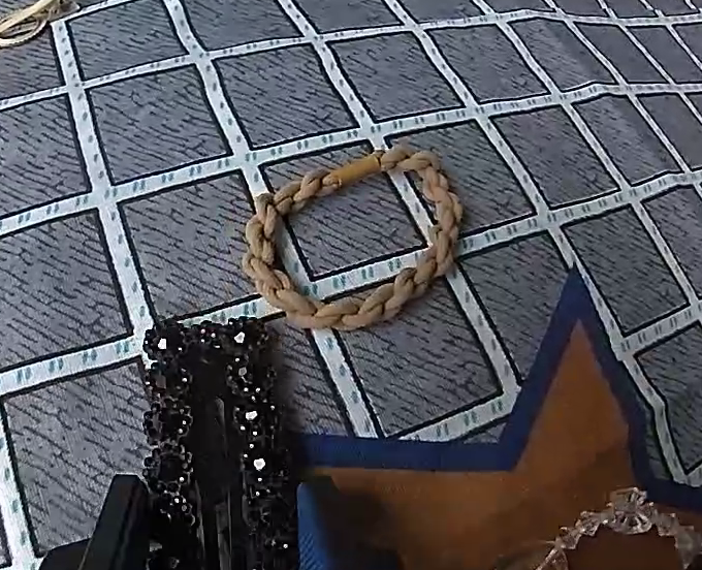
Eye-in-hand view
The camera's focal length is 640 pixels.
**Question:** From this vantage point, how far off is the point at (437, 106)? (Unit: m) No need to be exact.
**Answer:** 0.19 m.

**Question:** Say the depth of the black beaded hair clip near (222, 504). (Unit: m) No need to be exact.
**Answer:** 0.12 m.

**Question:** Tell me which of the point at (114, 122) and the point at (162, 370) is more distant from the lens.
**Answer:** The point at (114, 122).

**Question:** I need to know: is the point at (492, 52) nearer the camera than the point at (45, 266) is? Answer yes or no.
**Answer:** No.

